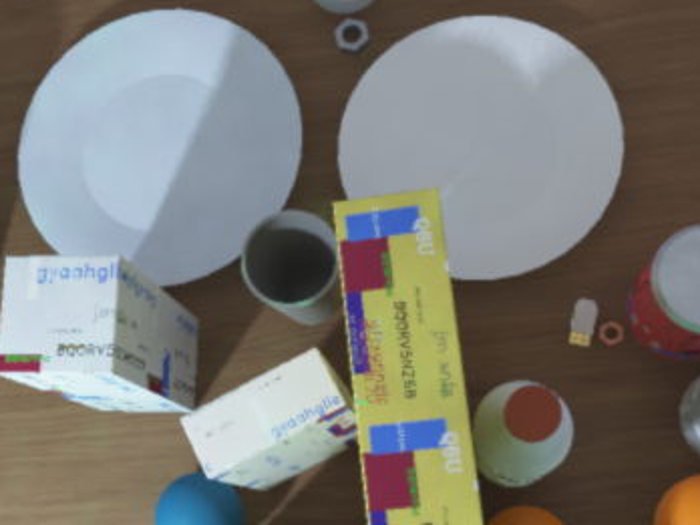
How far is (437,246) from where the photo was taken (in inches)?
20.87

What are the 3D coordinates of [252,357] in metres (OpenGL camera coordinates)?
(-0.078, -0.075, -0.825)

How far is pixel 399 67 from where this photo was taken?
860 mm

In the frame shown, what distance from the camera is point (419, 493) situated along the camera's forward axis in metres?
0.500

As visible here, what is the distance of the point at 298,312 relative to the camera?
0.745 metres

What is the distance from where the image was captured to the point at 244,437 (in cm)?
61.6

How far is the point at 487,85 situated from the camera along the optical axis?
858 millimetres

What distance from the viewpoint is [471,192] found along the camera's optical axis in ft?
2.746

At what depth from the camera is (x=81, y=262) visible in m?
0.639

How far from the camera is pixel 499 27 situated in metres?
0.859
